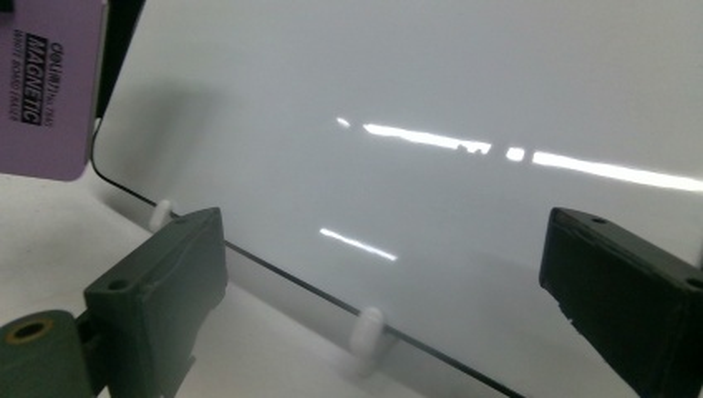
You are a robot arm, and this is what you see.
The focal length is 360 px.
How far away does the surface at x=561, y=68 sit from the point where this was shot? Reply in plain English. That's 148 mm.
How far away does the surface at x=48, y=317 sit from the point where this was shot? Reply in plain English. That's 57 mm.
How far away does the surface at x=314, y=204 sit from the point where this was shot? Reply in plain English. That's 191 mm.
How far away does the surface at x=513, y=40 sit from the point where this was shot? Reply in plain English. That's 158 mm.
